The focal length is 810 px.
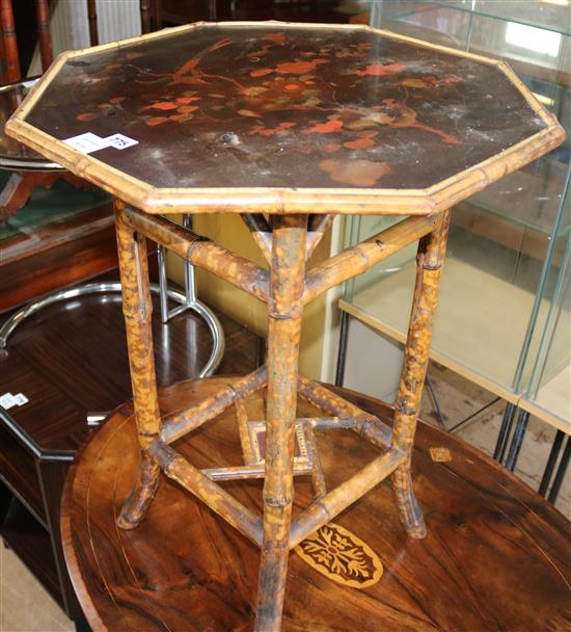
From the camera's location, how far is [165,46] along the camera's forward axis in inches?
46.7

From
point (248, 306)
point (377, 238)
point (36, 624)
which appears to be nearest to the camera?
point (377, 238)

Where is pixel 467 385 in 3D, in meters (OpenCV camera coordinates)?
(0.60, 0.23, 2.64)

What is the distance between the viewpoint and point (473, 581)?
115 cm

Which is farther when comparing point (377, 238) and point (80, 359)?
point (80, 359)

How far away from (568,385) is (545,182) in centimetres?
43

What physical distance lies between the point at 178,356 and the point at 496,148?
1.28m

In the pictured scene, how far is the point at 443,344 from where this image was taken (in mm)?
1793

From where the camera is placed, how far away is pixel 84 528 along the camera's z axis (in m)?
1.21

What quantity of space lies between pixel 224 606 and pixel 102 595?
17 centimetres

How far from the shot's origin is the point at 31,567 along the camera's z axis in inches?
77.3

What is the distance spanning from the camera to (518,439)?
1723mm

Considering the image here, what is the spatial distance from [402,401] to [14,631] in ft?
3.92

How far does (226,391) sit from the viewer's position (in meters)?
1.26

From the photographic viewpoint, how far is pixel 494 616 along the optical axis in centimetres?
110

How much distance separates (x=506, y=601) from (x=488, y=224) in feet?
3.03

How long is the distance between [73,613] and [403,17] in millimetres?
1485

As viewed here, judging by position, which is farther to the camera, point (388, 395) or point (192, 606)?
point (388, 395)

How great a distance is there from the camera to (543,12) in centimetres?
160

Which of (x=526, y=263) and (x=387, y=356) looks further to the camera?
(x=387, y=356)

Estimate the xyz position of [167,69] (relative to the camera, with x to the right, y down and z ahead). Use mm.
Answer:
(-159, -334, 1090)

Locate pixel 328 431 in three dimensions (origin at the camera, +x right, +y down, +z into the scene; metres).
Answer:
(0.08, 0.20, 1.41)

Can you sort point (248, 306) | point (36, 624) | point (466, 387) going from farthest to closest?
1. point (466, 387)
2. point (248, 306)
3. point (36, 624)
